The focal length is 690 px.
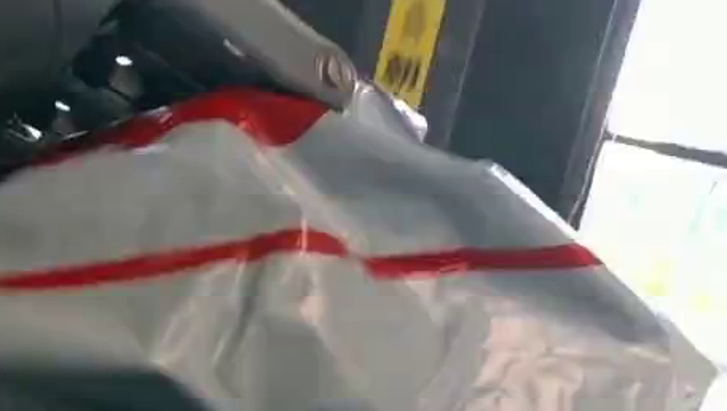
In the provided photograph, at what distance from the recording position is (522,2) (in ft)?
0.939

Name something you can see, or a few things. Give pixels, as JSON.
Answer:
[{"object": "bag", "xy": [364, 327]}]

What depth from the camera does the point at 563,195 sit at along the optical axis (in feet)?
0.957

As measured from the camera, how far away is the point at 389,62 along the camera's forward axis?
0.959 ft

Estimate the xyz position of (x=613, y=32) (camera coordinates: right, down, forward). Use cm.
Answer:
(9.7, -6.8, 28.5)

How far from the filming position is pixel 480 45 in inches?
11.37

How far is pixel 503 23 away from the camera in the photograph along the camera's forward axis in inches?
11.31

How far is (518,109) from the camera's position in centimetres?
28.9

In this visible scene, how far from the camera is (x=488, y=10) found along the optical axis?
0.288 metres

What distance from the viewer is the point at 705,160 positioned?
1.580 m
